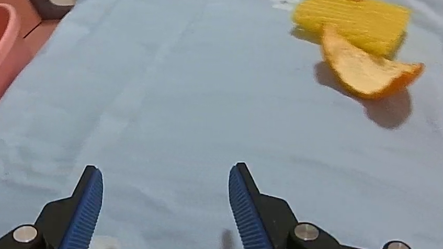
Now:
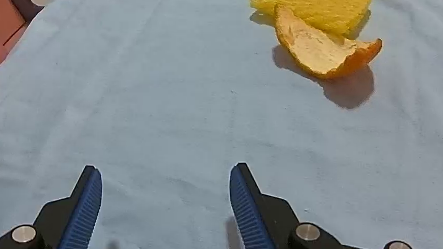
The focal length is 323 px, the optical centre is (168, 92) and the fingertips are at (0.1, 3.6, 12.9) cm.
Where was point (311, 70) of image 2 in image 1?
[354, 89]
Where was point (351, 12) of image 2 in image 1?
[390, 33]
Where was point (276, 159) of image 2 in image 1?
[320, 176]
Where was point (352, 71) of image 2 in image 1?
[393, 92]
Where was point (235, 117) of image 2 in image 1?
[277, 132]
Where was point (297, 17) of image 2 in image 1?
[340, 35]
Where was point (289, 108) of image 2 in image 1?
[331, 125]
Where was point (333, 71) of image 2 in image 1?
[377, 92]
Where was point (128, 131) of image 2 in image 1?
[170, 142]
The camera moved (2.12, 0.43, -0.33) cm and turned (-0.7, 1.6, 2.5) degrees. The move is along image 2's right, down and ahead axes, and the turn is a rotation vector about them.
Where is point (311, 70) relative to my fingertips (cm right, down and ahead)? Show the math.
Match in image 1: (354, 89)
Lens distortion: too large to triangulate
Estimated depth ≈ 17.3 cm
Right of the camera ≈ 8.3 cm
Down from the camera ≈ -1.3 cm
From the fingertips = (right, down, depth) − fingertips = (8.3, -1.3, 17.3) − (0.1, 3.6, 12.9) = (8.2, -4.9, 4.4) cm
Is that point where the fingertips would close? no
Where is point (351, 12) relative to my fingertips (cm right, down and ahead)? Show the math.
Match in image 1: (390, 33)
Lens distortion: too large to triangulate
Estimated depth ≈ 17.9 cm
Right of the camera ≈ 11.8 cm
Down from the camera ≈ -5.1 cm
From the fingertips = (right, down, depth) − fingertips = (11.8, -5.1, 17.9) − (0.1, 3.6, 12.9) = (11.7, -8.7, 5.0) cm
Is that point where the fingertips would close? no
